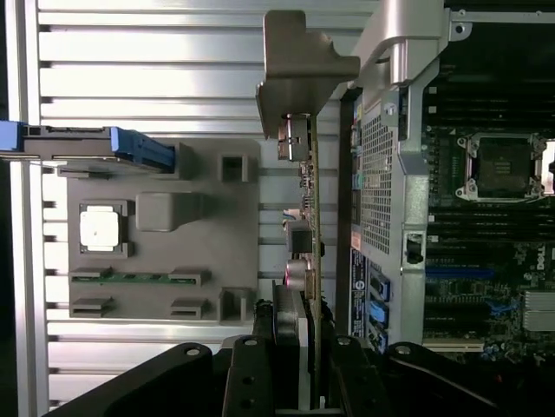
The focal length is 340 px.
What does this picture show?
A robot gripper holds a circuit card between a grey holder of computer parts and an open computer case.
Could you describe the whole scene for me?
A black gripper at the bottom edge holds a circuit card with a metal bracket, seen edge-on, above a ribbed silver surface. On the left, a grey holder carries a square silver chip, a green circuit stick and a part with blue ends. On the right is an open computer case with its motherboard showing.
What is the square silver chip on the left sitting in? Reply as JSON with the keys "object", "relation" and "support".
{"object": "square silver chip", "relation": "in", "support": "grey holder"}
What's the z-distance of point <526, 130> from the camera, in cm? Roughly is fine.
approximately 37 centimeters
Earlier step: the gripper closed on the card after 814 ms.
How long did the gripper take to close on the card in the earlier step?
814 ms
